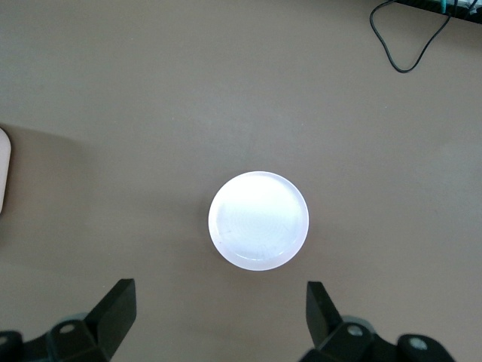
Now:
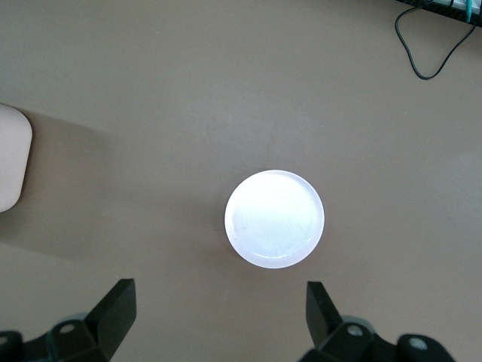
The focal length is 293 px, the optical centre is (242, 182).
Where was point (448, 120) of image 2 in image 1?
[429, 112]
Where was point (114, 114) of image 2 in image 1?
[93, 123]
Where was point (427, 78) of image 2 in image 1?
[405, 71]
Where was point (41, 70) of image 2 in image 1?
[17, 83]
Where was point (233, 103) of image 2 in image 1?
[211, 106]
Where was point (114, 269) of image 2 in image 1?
[100, 279]
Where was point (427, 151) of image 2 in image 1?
[409, 145]
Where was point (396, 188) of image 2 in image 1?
[380, 183]
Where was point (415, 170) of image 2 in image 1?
[398, 164]
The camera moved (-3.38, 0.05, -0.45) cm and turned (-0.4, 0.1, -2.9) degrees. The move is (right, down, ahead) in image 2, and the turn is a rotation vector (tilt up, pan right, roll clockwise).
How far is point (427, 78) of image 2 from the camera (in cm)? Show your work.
In image 1: (405, 71)
Lens distortion: small
Without the rotation = (405, 71) rotated by (0.4, -0.1, 2.9) degrees = (410, 77)
Shift in x = 410 − 427 = -17 px
Pixels from centre = 410 − 242 = 168 px
Depth = (focal length × move right − pixels from centre × move ahead) / shift = (293 × (-3.38) − 168 × (-0.45)) / (-17) = (-990.34 − (-75.6)) / (-17) = -914.74 / (-17) = 53.8 cm
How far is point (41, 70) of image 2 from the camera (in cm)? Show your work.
In image 1: (17, 83)
Lens distortion: small
Without the rotation = (17, 83) rotated by (0.4, -0.1, 2.9) degrees = (21, 69)
Shift in x = 21 − 41 = -20 px
Pixels from centre = 21 − 242 = -221 px
Depth = (focal length × move right − pixels from centre × move ahead) / shift = (293 × (-3.38) − (-221) × (-0.45)) / (-20) = (-990.34 − 99.45) / (-20) = -1089.79 / (-20) = 54.5 cm
